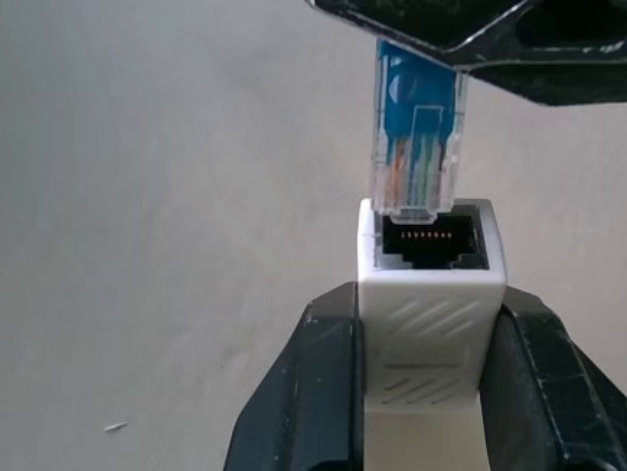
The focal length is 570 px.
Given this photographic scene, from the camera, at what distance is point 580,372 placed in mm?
66

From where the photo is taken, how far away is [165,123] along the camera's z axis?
0.387 feet

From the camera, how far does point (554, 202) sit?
12.3 cm

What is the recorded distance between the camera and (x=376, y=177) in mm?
72

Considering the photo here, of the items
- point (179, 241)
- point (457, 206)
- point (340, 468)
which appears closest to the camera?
point (340, 468)

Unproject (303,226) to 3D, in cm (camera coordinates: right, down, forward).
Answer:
(-0.2, -0.2, 11.6)

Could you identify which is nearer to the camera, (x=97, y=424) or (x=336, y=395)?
(x=336, y=395)

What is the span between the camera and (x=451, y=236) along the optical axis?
0.271ft

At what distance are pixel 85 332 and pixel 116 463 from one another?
2.3 cm

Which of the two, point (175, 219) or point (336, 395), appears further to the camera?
point (175, 219)

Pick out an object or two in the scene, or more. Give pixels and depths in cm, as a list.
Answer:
- white coupler (427, 307): 7.9 cm

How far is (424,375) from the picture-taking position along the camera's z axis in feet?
0.285

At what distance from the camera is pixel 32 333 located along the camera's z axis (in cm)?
10.2

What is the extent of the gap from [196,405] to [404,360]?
1.59 inches

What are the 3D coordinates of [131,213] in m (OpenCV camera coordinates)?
(-0.034, -0.004, 0.111)

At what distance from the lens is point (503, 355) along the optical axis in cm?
7.6

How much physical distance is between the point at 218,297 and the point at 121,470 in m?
0.034
